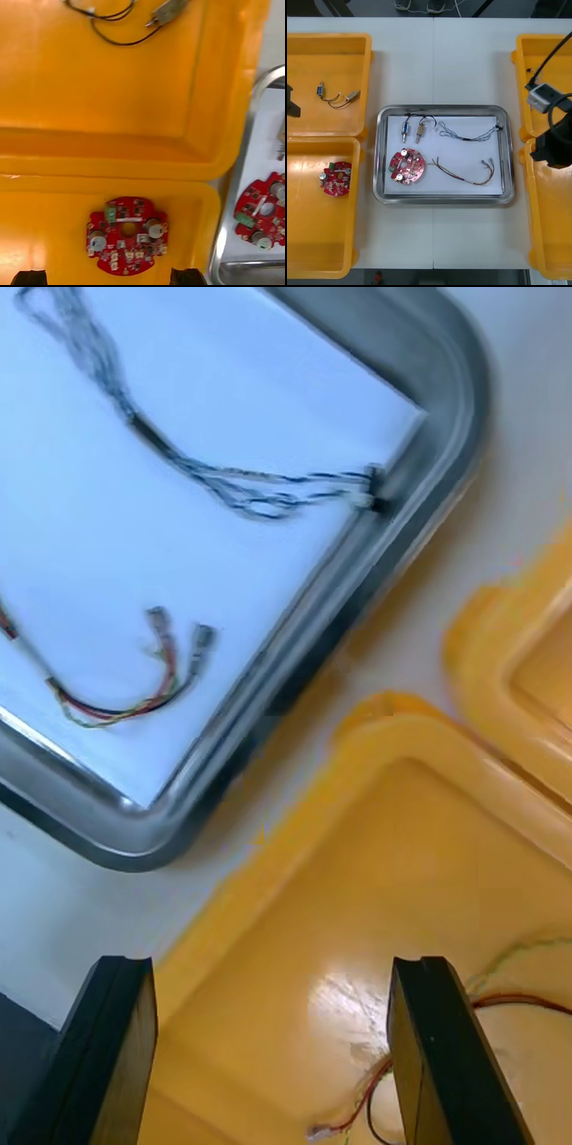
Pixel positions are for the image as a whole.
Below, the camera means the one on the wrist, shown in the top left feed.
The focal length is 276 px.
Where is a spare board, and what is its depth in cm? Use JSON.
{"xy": [128, 245], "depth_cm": 30.3}
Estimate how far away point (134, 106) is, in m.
0.271
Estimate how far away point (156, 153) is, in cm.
24.0
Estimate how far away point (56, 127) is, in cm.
26.7
